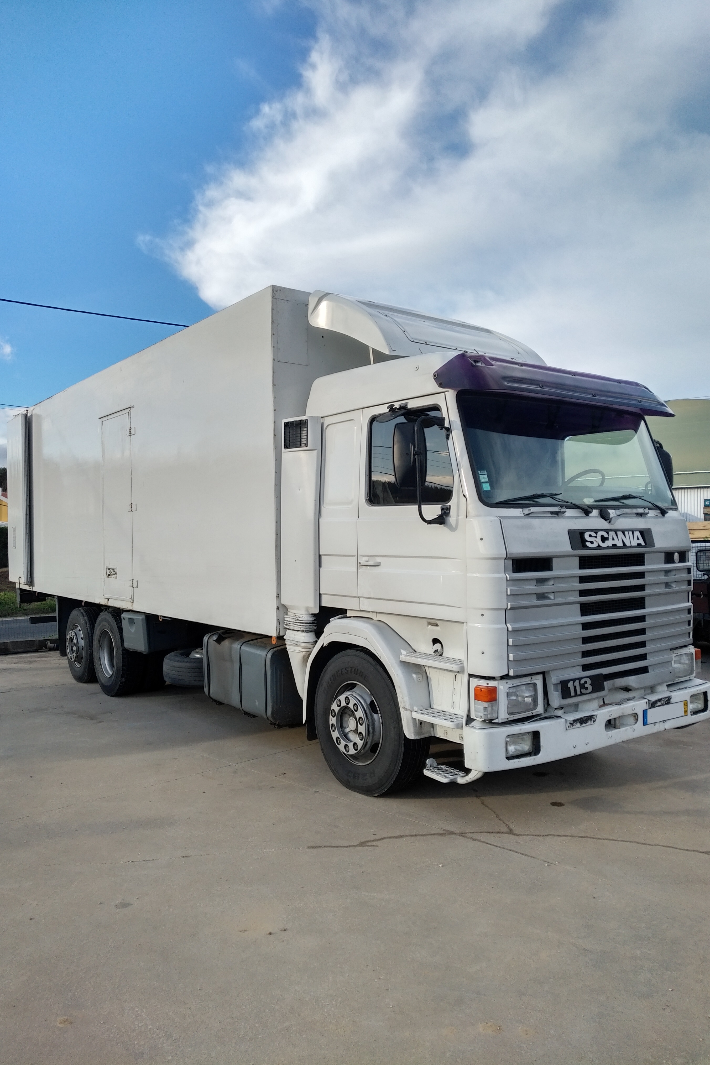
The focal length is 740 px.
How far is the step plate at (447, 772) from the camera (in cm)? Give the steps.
Edge pixels: (426, 760), (465, 776)
Real size ≈ 26.9 cm
Size in the image = √((465 − 426)² + (776 − 760)²) = 42 px
Distance = focal length × real size ÷ size in the image = 740 × 26.9 ÷ 42 = 474.0 cm
